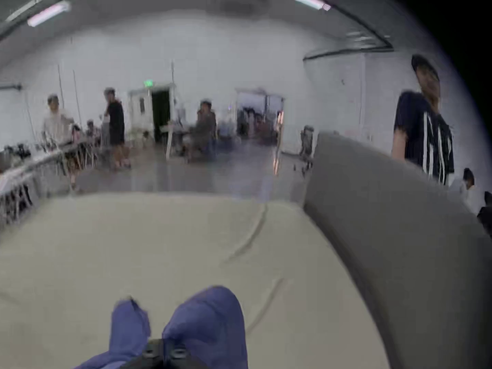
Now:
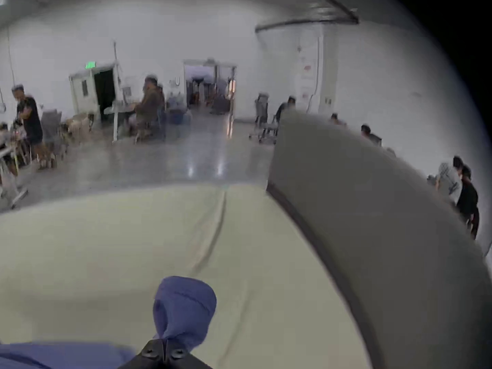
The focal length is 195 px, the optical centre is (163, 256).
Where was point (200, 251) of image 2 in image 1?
[241, 241]
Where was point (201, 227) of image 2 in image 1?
[243, 225]
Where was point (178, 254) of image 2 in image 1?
[223, 241]
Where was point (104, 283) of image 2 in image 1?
[158, 252]
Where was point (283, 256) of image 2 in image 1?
[311, 255]
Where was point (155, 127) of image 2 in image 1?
[205, 150]
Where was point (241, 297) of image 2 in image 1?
[274, 277]
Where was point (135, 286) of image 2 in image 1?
[185, 257]
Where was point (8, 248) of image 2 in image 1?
[70, 220]
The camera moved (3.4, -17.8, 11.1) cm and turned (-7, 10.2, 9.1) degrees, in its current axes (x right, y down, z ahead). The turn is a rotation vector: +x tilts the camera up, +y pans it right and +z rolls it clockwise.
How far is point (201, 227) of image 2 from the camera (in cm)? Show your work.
Same point in image 1: (243, 225)
Lens distortion: too large to triangulate
Depth: about 77.2 cm
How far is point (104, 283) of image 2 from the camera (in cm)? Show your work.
Same point in image 1: (158, 252)
Lens distortion: small
With the camera's turn undone = (158, 252) rotated by (7, -10.2, -9.1) degrees = (120, 231)
Disparity in y = 231 - 283 = -52 px
Pixels from centre = 231 - 256 = -25 px
Depth = (focal length * move down - pixels from centre * move ahead) / disparity = (195 * (-17.8) - (-25) * 11.1) / (-52) = (-3471 - (-277.5)) / (-52) = -3193.5 / (-52) = 61.4 cm
